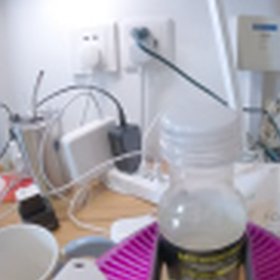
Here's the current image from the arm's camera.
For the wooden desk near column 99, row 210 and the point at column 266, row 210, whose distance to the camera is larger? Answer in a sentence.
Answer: When the wooden desk near column 99, row 210 and the point at column 266, row 210 are compared by camera distance, the farther is the wooden desk near column 99, row 210.
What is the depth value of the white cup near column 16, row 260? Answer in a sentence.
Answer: Seen from the camera, the white cup near column 16, row 260 lies at a depth of 22.2 cm.
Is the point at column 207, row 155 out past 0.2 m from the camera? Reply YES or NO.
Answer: NO
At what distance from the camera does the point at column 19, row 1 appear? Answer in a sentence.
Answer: The range from the camera to the point at column 19, row 1 is 43.2 cm.
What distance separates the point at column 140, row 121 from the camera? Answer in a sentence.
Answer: The point at column 140, row 121 sits 48.3 cm from the camera.
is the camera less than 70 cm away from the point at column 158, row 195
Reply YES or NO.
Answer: YES
